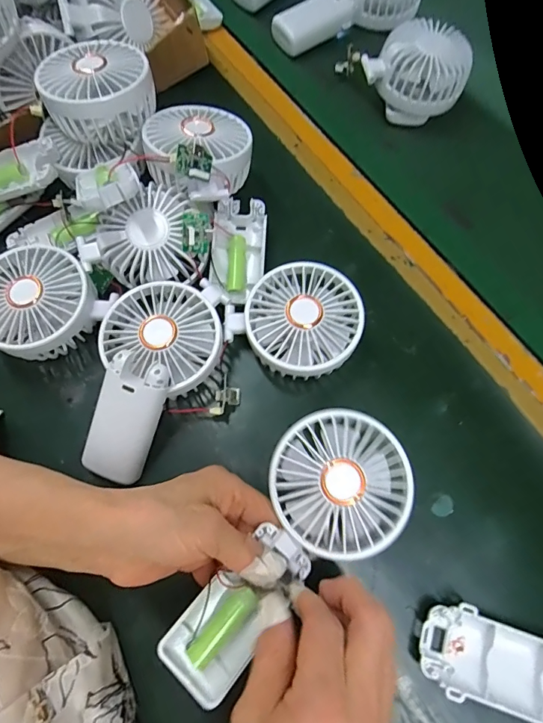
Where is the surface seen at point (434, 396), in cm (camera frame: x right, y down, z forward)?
(12.8, 2.7, 33.0)

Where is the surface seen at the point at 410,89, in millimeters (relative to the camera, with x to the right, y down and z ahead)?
(133, -261, 402)

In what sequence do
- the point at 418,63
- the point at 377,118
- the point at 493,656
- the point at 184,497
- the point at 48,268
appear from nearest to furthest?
the point at 184,497 < the point at 493,656 < the point at 48,268 < the point at 418,63 < the point at 377,118

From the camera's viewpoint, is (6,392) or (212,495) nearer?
(212,495)

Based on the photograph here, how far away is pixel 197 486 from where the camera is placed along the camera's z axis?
250mm

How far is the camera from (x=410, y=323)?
350mm

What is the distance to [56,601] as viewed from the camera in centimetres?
26.5

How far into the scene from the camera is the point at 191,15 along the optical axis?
399mm

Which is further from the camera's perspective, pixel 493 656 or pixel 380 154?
pixel 380 154

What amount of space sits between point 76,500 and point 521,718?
11.75 inches

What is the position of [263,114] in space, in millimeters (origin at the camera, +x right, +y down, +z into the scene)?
(-8, -251, 426)

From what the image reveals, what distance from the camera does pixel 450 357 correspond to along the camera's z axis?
341 millimetres

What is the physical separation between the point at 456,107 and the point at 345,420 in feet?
1.200

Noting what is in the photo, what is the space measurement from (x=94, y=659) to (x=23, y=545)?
0.074m

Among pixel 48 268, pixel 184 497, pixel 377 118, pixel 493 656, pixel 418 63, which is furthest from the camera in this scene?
pixel 377 118

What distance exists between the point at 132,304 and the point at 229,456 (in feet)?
0.452

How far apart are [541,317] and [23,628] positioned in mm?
463

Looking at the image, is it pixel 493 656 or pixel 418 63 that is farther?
pixel 418 63

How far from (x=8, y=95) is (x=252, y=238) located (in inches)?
9.69

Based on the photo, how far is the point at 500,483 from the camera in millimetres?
309

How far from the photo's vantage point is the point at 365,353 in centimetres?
34.0

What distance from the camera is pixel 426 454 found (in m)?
0.315

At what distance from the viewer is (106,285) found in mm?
355
